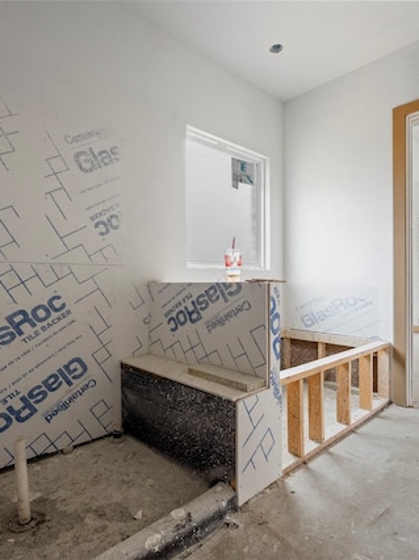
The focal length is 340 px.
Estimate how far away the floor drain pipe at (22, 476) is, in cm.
125.8
